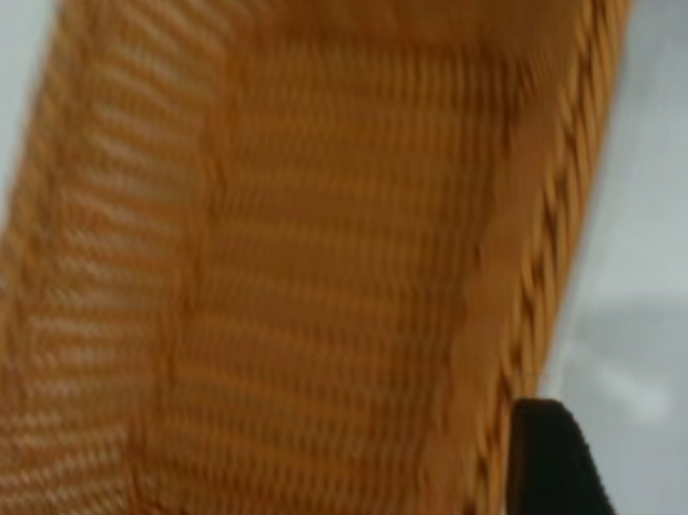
Query: Check whether the distance from the camera to the spot at x=206, y=376 is below 200 millimeters.
Result: no
Query: What's the depth of the spot at x=371, y=287 in this frame? No need to be exact.
Result: 306 millimeters, roughly.
Query: Does the spot at x=462, y=66 lie beyond 660 millimeters of the camera?
Result: no
Query: Work out how far the spot at x=307, y=67 is from the camera's viewpoint. No need to be exact.
Result: Approximately 327 millimeters.
Query: The spot at x=106, y=488 and the spot at x=462, y=66: distance? No need to be exact.
Result: Around 217 millimeters, point to point.
